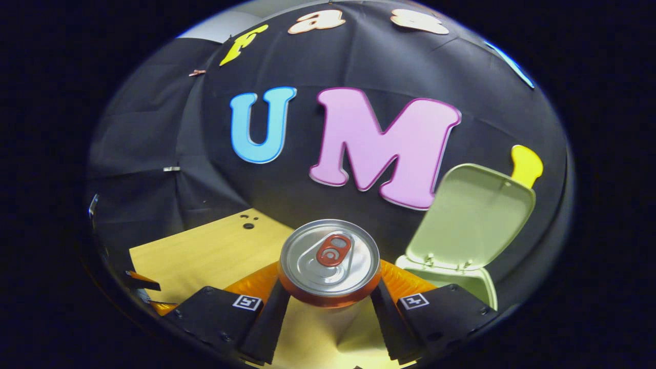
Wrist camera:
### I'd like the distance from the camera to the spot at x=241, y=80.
I'd say 40.6 centimetres.

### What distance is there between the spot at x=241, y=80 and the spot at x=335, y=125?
I'd say 43.0 centimetres.

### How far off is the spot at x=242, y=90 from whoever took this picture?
Close to 42.8 centimetres.

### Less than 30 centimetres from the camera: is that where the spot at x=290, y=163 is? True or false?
false

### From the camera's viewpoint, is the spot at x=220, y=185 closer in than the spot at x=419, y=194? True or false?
false

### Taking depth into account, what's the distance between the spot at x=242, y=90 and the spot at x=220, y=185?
52.4 centimetres

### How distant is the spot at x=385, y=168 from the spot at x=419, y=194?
Around 11.5 centimetres.

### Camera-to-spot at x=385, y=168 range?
37.7 centimetres.

